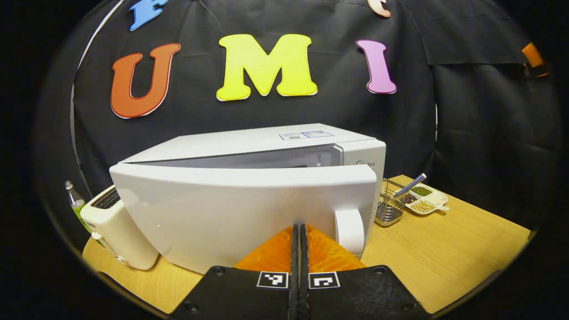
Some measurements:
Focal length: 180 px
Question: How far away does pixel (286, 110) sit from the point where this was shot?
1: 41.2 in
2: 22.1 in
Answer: 2

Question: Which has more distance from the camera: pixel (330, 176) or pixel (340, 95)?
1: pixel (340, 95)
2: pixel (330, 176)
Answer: 1

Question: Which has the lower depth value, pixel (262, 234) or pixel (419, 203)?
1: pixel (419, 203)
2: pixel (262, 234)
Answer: 2

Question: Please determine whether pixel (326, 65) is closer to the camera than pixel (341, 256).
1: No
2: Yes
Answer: 1

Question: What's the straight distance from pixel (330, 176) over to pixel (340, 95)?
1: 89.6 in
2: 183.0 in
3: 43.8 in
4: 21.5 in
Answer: 4

